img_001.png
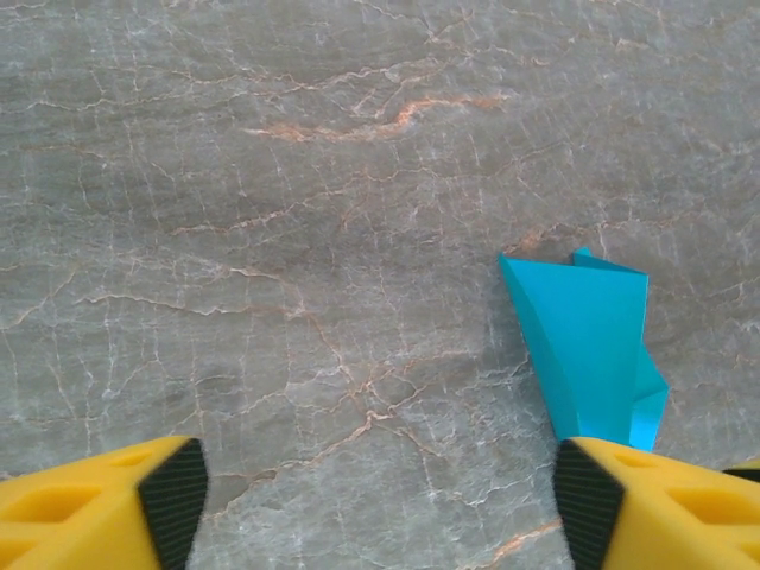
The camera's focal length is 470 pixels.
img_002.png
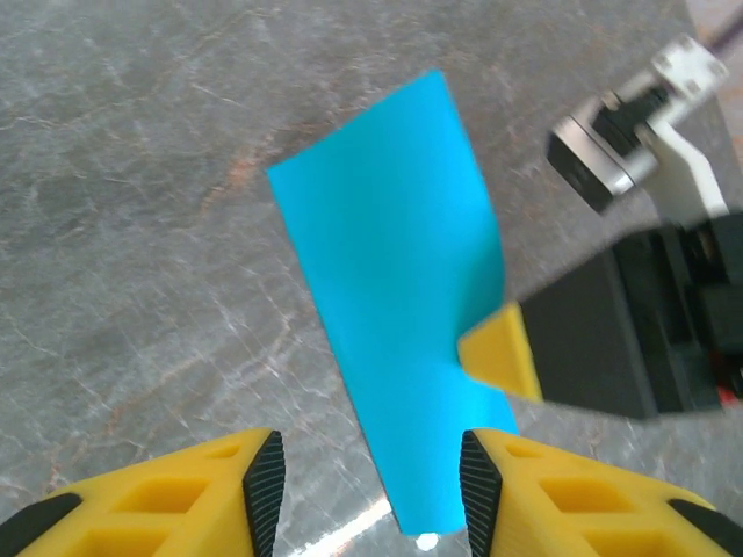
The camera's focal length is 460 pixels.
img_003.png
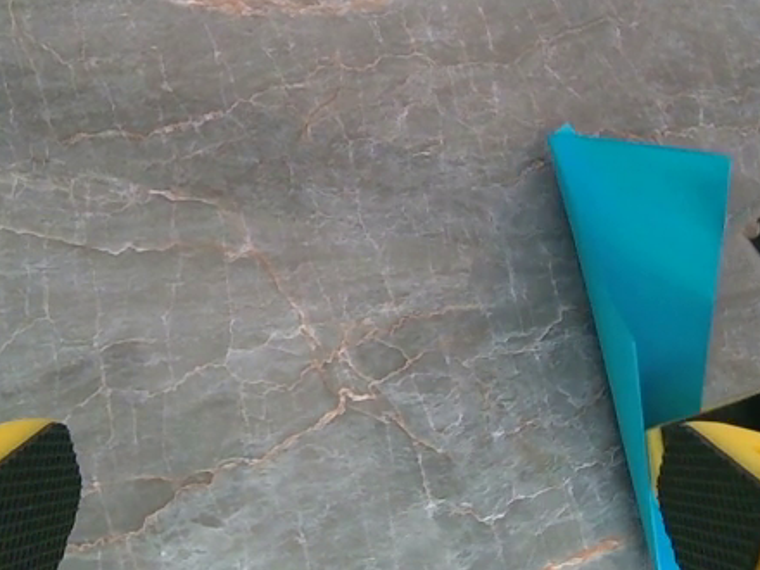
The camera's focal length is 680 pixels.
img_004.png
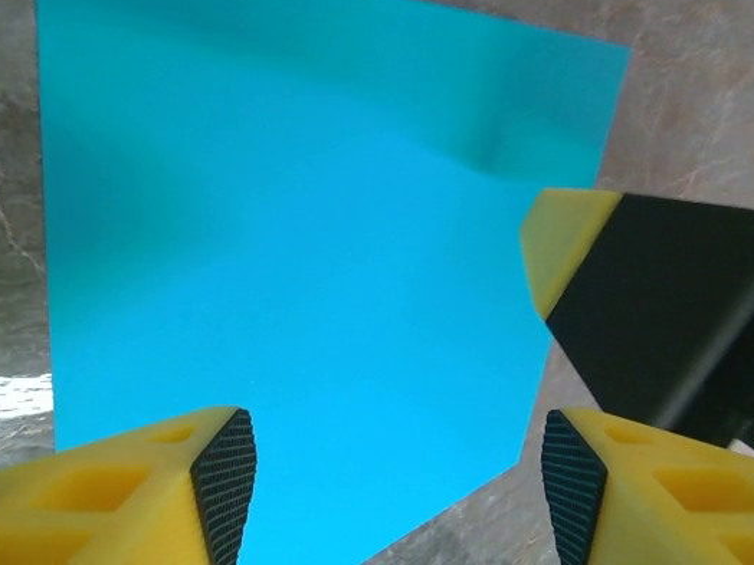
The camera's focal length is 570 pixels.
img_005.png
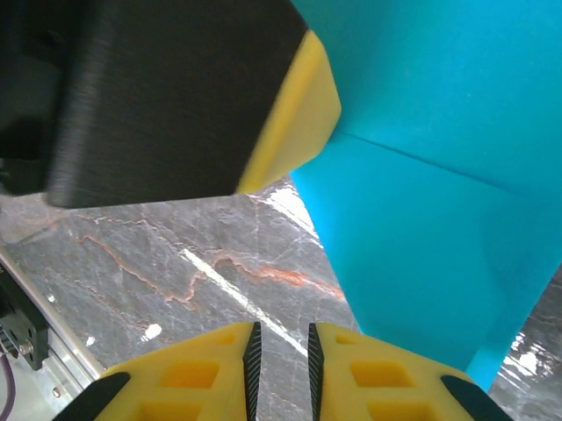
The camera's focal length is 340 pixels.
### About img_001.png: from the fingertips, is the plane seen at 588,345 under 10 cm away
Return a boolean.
False

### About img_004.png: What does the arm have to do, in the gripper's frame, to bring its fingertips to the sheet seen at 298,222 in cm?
left: 2.4; up: 1.4; forward: 5.1

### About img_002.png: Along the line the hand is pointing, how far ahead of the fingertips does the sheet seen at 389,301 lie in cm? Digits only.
10.7

